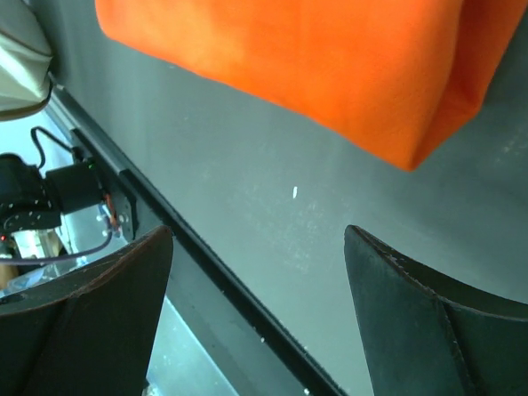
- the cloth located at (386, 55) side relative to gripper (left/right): right
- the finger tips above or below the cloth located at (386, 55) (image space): below
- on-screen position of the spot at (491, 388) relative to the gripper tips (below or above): below
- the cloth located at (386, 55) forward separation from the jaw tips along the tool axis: 0.011 m
